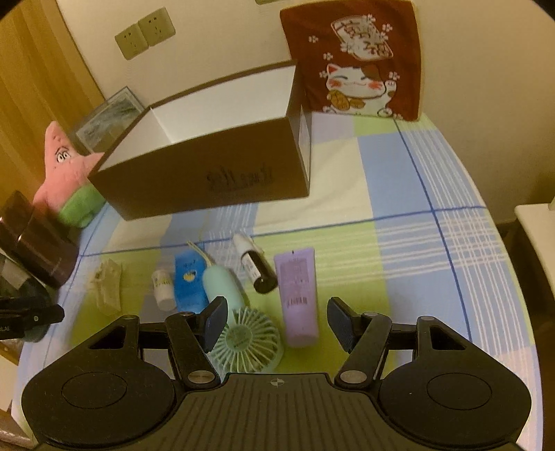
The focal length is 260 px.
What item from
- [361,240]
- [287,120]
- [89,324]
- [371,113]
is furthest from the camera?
[371,113]

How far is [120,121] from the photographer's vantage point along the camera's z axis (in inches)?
21.97

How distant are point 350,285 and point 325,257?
0.044m

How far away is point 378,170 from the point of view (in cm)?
33.0

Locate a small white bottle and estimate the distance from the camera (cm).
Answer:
[163, 284], 28.5 cm

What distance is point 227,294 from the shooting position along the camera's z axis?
0.249m

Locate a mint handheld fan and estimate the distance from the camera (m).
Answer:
(243, 333), 0.212 m

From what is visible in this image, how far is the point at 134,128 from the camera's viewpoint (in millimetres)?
440

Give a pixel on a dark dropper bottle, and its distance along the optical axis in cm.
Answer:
(257, 267), 26.6 cm

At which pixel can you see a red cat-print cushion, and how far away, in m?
(357, 59), 0.335 m

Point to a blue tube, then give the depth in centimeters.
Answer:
(189, 281), 29.6 centimeters

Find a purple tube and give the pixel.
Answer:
[300,295]

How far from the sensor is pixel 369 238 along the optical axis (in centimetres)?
27.4

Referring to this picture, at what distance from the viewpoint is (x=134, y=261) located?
0.359m

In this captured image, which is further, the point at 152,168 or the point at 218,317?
the point at 152,168

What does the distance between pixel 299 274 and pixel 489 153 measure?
2.808 ft

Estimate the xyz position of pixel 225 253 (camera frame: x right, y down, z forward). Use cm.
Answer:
(-6.3, 1.5, 31.8)

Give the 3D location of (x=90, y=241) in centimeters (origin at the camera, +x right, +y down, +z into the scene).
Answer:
(-37.9, 0.0, 43.2)

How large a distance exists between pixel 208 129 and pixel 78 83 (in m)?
0.452

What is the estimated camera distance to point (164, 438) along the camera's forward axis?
0.117 ft

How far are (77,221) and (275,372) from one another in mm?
509

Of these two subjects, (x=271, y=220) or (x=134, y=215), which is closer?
(x=271, y=220)

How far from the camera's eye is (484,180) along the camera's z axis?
71.4 centimetres
